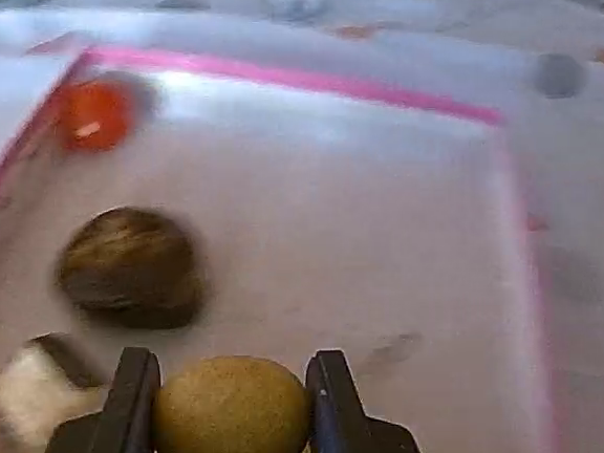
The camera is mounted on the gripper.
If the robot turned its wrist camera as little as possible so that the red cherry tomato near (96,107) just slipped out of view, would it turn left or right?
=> Right
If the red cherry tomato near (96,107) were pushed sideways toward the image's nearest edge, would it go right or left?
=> Left
